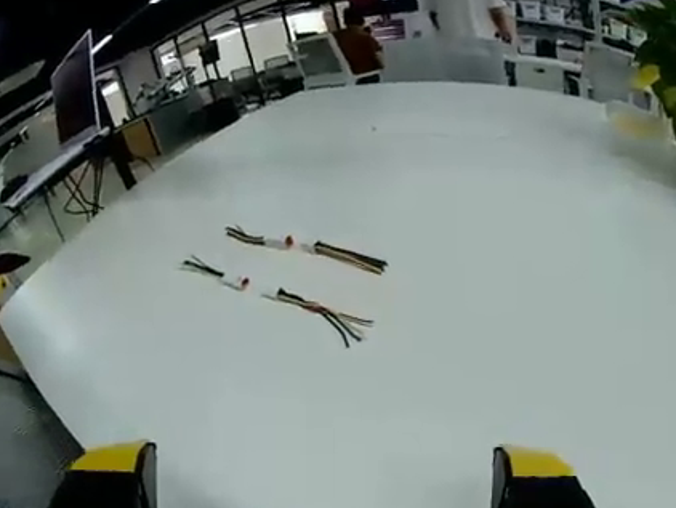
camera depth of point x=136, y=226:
45cm.
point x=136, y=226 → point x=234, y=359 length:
36cm.
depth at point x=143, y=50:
461cm.
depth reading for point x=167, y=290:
30cm.
